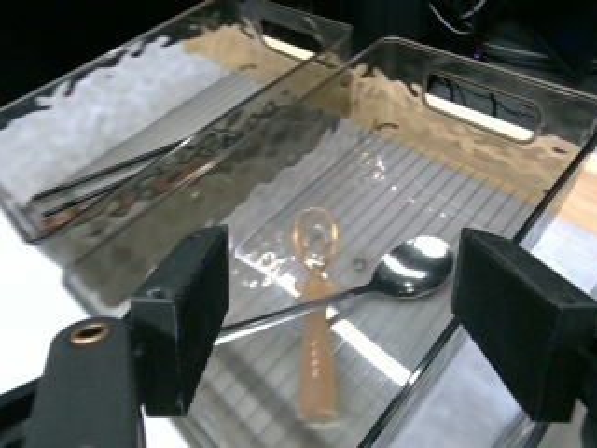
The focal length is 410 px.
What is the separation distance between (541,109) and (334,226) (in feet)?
0.48

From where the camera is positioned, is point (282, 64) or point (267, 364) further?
point (282, 64)

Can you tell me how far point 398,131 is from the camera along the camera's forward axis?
0.33 metres

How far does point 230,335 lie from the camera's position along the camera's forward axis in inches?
9.52

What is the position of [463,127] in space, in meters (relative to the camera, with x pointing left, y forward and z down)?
(-0.119, 0.291, -0.069)

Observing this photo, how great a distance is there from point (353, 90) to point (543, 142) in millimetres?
133

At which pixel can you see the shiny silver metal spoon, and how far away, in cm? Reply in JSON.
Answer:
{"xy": [374, 282], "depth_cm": 24.8}

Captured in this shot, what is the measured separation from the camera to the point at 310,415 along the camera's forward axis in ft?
0.68

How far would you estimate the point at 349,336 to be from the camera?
230 mm

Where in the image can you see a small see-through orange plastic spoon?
(318, 312)

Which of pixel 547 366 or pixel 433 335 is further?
pixel 433 335

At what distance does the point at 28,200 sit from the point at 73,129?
7.0cm

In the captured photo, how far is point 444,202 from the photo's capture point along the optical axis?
0.922 feet

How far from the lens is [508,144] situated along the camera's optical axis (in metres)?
0.28

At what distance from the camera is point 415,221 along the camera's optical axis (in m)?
0.27

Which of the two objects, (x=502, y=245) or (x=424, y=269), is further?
(x=424, y=269)

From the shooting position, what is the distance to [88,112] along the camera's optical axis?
1.130 ft

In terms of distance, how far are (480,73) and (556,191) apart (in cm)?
10.8

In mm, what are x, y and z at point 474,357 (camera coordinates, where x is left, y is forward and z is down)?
(-93, 213, 71)
